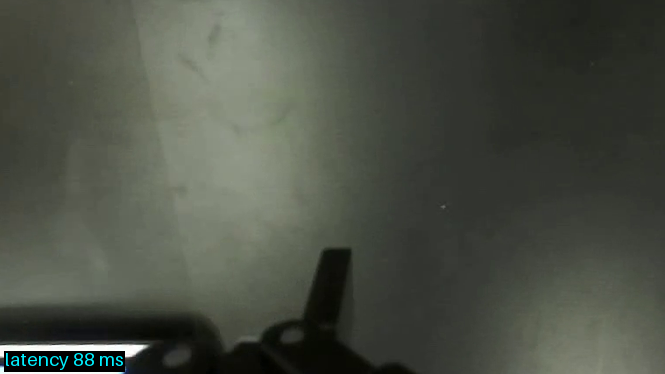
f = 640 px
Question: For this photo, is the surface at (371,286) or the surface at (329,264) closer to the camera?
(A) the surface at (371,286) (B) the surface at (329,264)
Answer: (B)

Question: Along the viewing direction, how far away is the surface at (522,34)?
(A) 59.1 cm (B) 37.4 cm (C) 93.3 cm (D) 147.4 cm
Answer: (B)

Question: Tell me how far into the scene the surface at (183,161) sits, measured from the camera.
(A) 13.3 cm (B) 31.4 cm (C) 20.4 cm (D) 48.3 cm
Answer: (D)

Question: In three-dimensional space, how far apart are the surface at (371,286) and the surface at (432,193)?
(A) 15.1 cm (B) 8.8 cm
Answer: (B)

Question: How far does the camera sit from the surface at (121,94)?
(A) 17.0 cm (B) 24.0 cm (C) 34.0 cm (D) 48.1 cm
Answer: (D)

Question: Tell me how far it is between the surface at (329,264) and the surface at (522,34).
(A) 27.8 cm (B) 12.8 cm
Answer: (A)

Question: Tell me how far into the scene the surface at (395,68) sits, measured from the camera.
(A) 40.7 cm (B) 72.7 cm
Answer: (A)

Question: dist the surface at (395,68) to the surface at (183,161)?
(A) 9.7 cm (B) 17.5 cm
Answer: (B)

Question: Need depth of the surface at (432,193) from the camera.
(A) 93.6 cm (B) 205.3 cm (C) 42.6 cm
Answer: (C)

